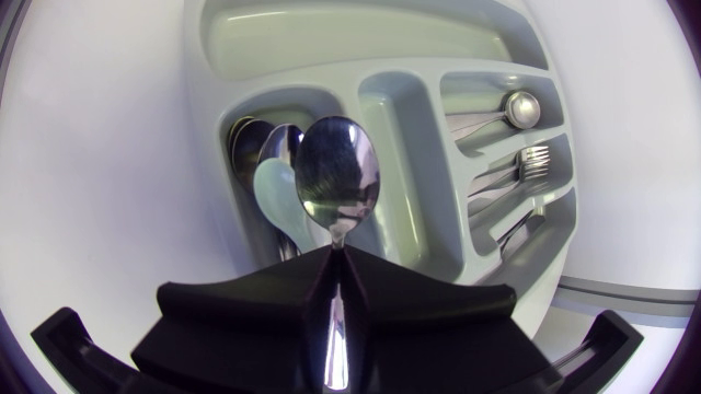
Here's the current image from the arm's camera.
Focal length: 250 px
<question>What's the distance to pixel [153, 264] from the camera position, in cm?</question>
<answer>10.8 centimeters</answer>
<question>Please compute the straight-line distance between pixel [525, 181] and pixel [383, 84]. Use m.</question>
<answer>0.208 meters</answer>
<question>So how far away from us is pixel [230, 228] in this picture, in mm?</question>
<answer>98 millimeters</answer>
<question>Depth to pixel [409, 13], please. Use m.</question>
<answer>0.174 meters</answer>
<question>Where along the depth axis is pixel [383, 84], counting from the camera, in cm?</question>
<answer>13.0 centimeters</answer>
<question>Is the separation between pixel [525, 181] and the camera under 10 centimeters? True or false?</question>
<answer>false</answer>
